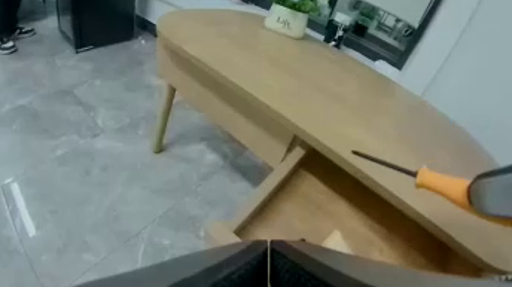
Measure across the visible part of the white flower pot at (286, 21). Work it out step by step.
True size: about 11.3 cm
Edge pixels: (268, 15), (305, 28)
Size in the image = sqrt((305 - 268)^2 + (28 - 15)^2) = 39 px
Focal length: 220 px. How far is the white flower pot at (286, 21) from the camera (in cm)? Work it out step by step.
Distance = focal length * true size / size in the image = 220 * 11.3 / 39 = 63.7 cm
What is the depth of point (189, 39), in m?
0.426
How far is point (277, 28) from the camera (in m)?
0.625
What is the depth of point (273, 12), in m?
0.617
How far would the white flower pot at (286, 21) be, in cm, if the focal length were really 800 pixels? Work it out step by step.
Distance = focal length * true size / size in the image = 800 * 11.3 / 39 = 231.8 cm
